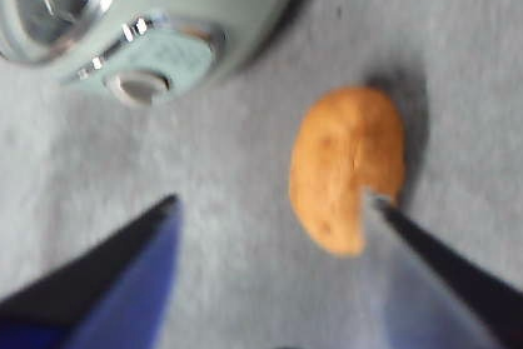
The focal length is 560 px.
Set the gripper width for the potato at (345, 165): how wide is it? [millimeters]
64mm.

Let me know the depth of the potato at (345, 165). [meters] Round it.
0.30m.

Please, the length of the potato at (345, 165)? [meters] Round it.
0.09m.

